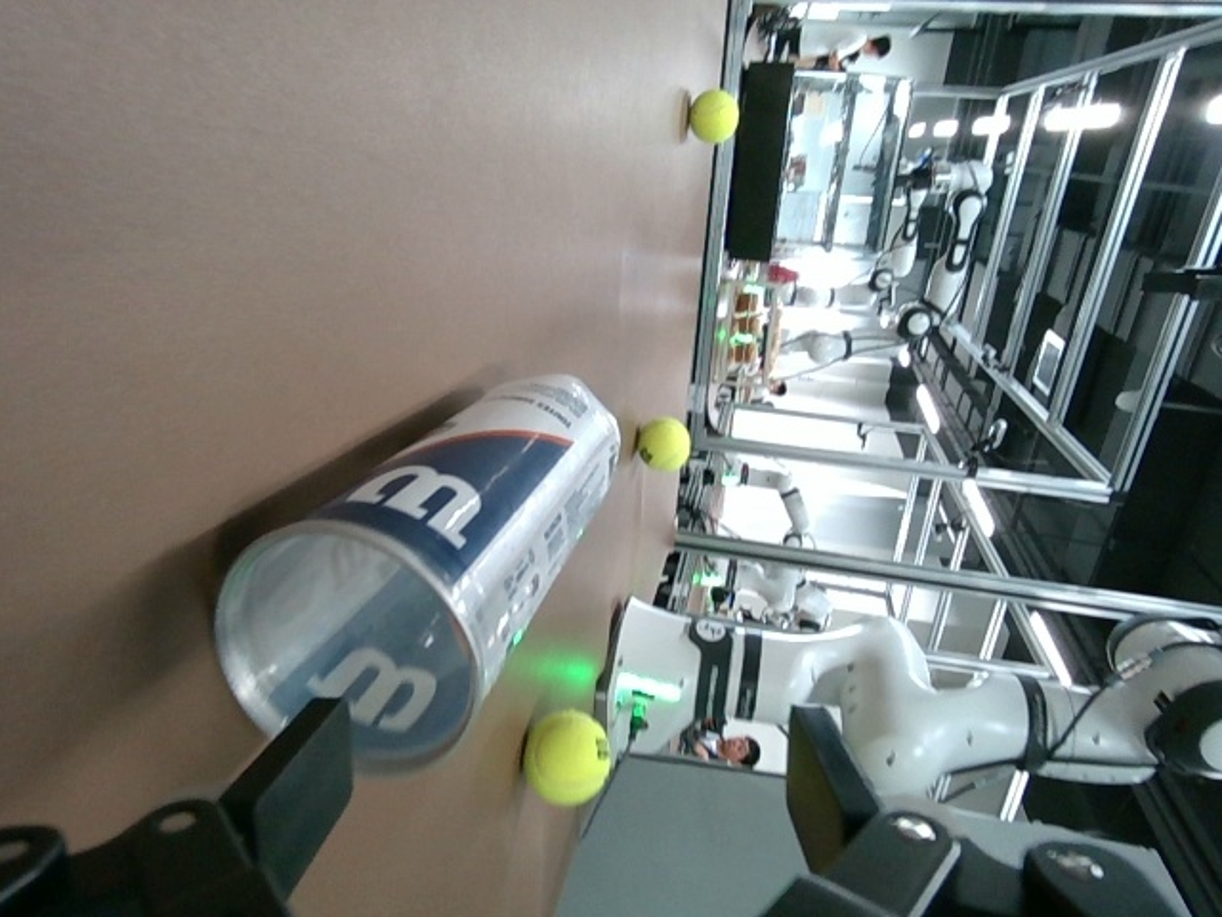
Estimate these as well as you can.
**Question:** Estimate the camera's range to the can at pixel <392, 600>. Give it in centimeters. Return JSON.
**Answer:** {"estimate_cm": 21.5}

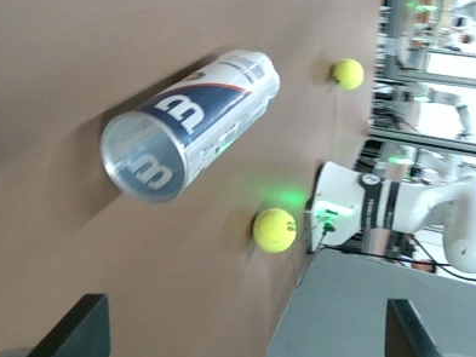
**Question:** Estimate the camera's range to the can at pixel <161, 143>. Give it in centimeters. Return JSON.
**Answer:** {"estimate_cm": 36.0}

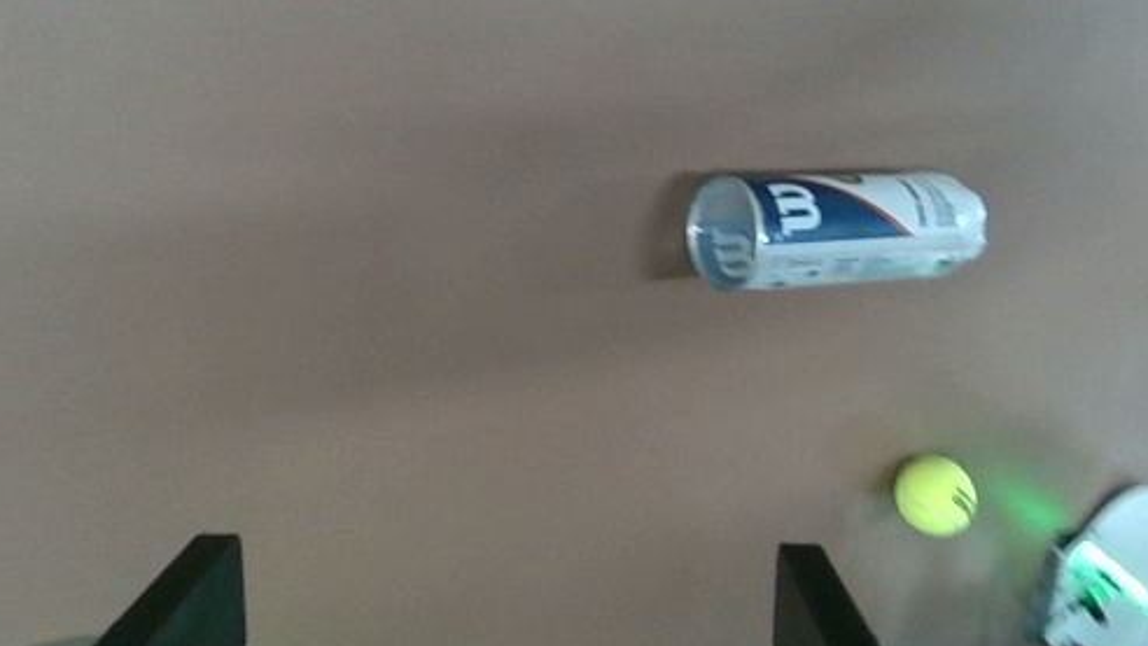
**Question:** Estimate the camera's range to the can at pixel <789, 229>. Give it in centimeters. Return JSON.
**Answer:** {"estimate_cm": 56.5}

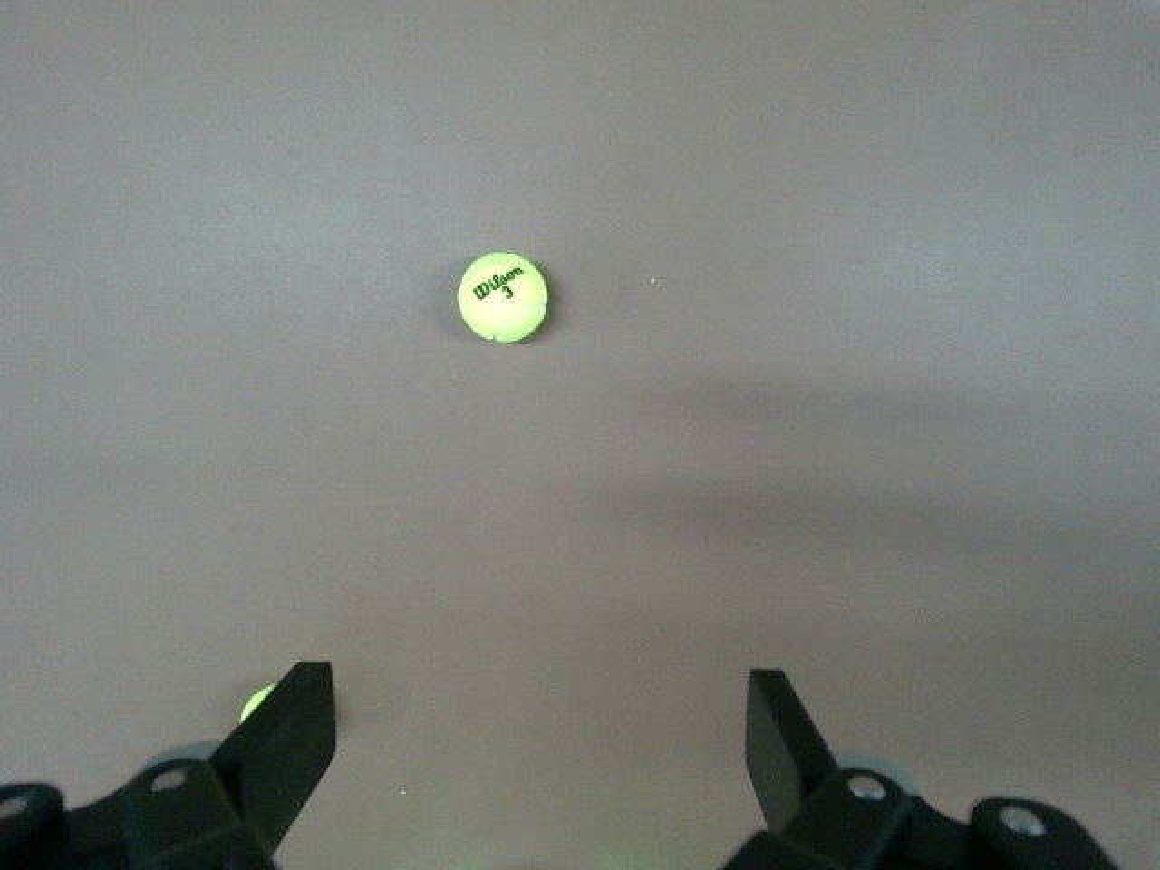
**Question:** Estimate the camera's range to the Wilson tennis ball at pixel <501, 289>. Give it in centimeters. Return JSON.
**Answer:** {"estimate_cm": 52.3}

